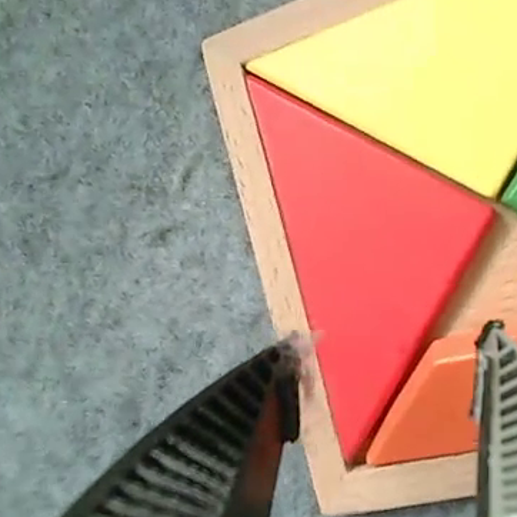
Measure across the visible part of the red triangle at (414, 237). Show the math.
Physical size ≈ 4.8 cm
Endpoints: (295, 269), (494, 217)
Size in the image = sqrt((494 - 295)^2 + (269 - 217)^2) = 206 px
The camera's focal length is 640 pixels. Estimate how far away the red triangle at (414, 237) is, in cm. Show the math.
Depth = focal length * physical size / size in the image = 640 * 4.8 / 206 = 14.9 cm
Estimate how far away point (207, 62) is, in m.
0.163
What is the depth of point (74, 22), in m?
0.186
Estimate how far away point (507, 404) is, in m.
0.103
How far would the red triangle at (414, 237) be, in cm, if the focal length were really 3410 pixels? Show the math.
Depth = focal length * physical size / size in the image = 3410 * 4.8 / 206 = 79.5 cm
